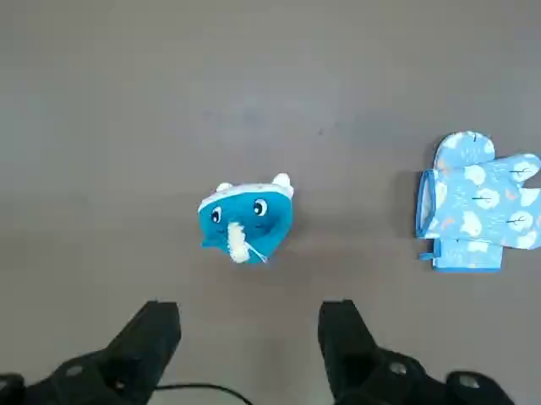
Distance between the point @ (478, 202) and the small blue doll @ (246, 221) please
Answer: Roughly 432 mm.
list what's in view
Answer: A teal plush toy with eyes, a light blue patterned fabric item, two black gripper fingers and a dark cable on a grey surface.
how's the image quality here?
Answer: a bit soft, with dim, even lighting
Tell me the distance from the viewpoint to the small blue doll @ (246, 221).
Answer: Roughly 431 mm.
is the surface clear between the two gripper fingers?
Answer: Yes, there's only bare surface and a bit of cable between the fingers.
